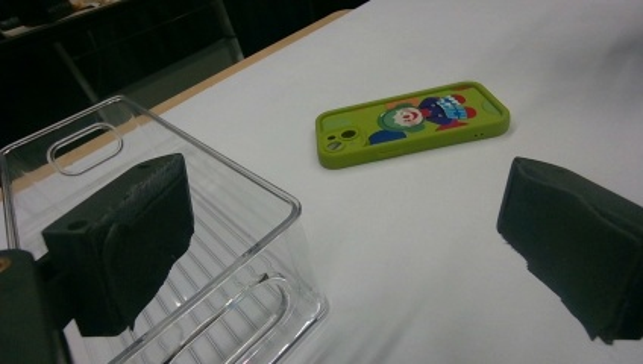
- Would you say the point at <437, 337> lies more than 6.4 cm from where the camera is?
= Yes.
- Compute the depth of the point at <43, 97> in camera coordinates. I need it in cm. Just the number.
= 135.5
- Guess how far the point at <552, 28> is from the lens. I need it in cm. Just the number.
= 38.5
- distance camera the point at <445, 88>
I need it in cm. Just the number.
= 30.2
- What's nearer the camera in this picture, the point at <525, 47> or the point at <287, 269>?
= point at <287, 269>
